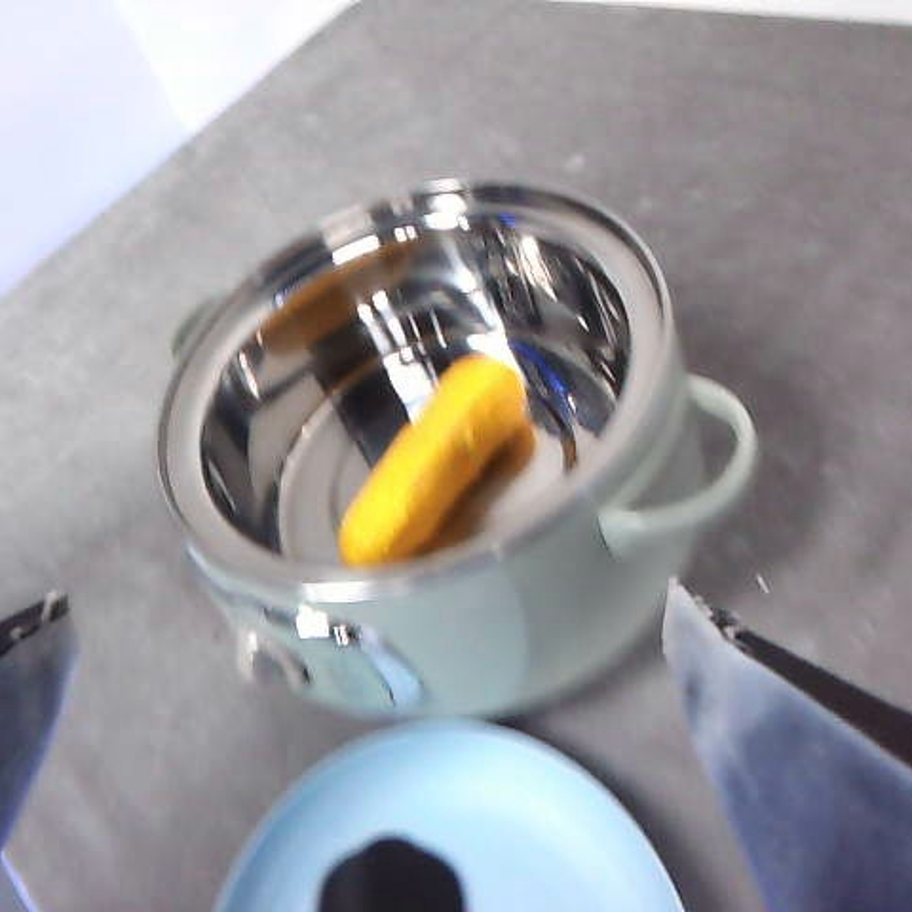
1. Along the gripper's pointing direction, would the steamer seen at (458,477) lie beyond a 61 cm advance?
no
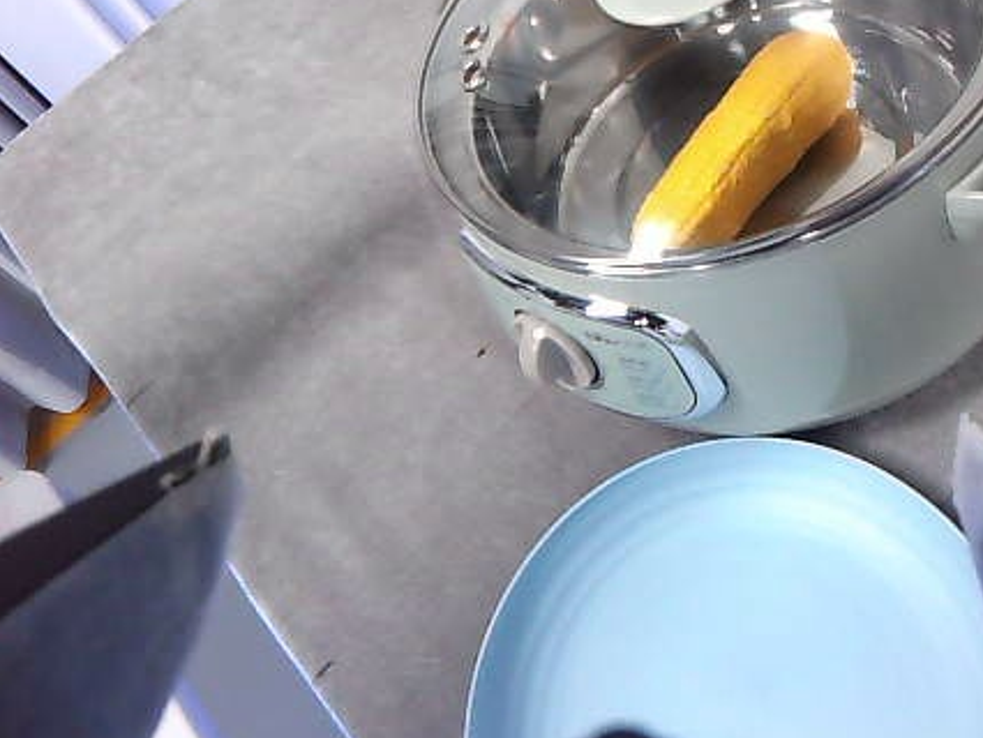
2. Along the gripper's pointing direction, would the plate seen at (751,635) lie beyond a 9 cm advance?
yes
